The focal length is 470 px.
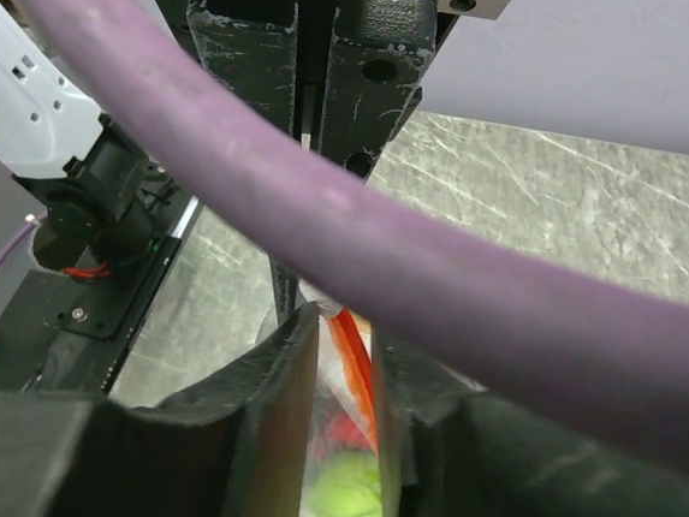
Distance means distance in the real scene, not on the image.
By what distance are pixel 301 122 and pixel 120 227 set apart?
0.350 meters

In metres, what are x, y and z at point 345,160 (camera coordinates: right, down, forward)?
(0.000, -0.027, 0.131)

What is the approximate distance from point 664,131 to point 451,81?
259 mm

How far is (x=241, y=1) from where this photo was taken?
9.2 cm

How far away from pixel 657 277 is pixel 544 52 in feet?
0.859

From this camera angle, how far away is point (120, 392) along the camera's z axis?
1.351 ft

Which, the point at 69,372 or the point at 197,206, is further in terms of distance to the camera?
the point at 197,206

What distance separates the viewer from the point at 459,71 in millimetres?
541

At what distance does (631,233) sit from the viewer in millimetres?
470

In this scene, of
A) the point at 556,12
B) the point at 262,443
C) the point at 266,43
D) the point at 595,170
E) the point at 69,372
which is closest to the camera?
the point at 262,443

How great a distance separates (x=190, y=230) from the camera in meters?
0.495

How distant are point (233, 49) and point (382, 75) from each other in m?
0.032

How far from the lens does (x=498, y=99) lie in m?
0.556

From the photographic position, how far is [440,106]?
0.582 m

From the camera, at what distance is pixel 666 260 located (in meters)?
0.453

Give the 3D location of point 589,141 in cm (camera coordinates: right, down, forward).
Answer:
(28.5, -13.6, 53.6)

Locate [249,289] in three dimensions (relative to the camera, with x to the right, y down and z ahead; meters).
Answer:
(-0.091, 0.029, 0.458)

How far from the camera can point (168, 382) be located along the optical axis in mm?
414

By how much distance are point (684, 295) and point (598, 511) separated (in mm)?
509

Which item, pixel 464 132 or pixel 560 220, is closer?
pixel 560 220

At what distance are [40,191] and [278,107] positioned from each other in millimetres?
328

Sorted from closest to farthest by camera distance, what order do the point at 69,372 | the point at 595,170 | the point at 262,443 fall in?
the point at 262,443, the point at 69,372, the point at 595,170

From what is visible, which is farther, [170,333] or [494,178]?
[494,178]
